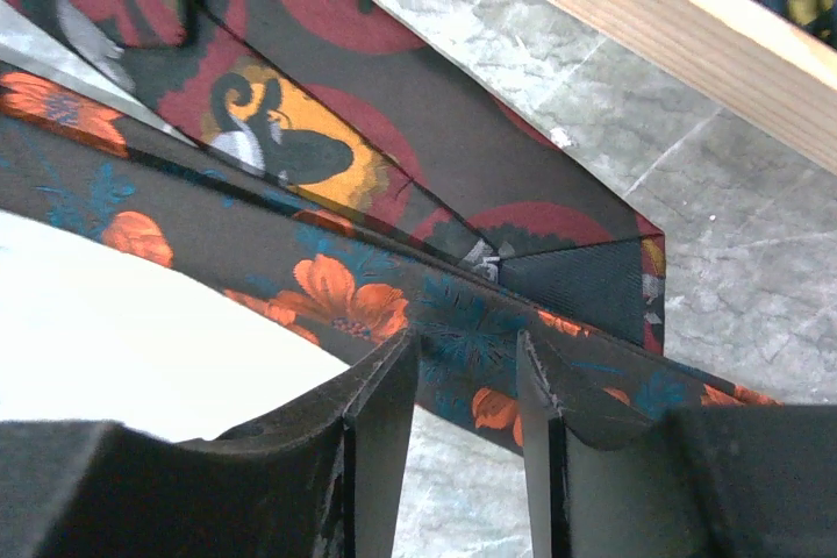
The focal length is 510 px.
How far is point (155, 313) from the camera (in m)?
0.175
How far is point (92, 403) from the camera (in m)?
0.183
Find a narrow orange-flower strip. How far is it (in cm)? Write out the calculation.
Position in the image: (37, 101)
Edge pixels: (57, 128), (71, 92)
Apparent size = sqrt((71 - 57)^2 + (128 - 92)^2) = 39 px
Real size ≈ 1.2 cm
Depth = focal length * real size / apparent size = 510 * 1.2 / 39 = 15.7 cm
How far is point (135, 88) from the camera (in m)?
0.155
